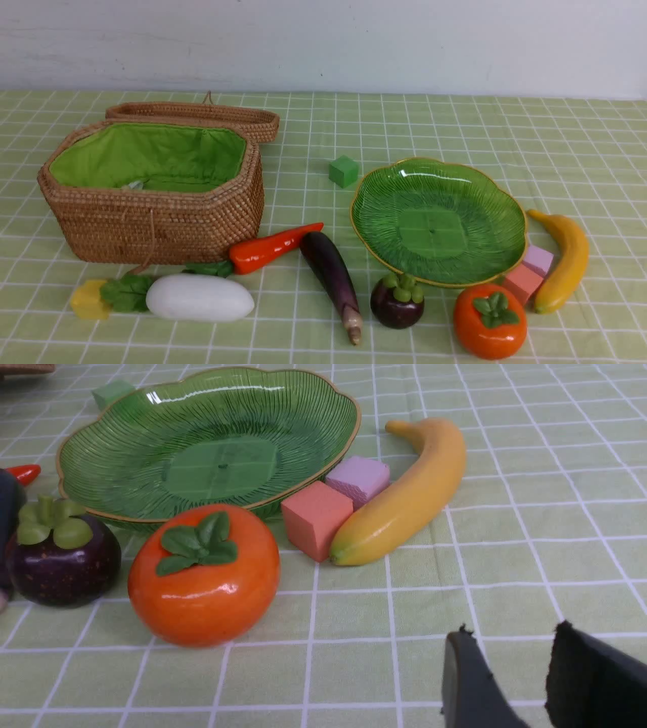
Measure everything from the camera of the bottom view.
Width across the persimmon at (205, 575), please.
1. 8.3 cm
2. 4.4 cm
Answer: 1.
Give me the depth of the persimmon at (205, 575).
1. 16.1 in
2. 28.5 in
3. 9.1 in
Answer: 3.
